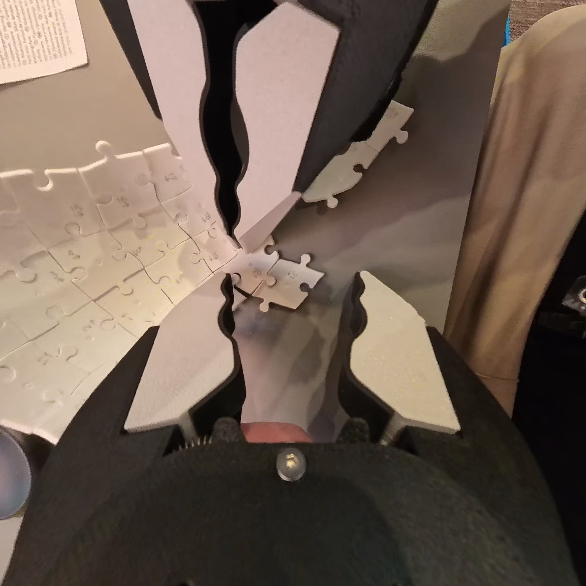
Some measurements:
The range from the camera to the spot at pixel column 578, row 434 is 0.11 meters.
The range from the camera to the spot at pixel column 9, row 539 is 0.18 meters.
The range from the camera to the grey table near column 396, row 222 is 0.14 meters.
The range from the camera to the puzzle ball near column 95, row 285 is 0.11 meters.
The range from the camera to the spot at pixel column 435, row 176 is 0.13 meters.
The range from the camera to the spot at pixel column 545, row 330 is 0.13 meters.
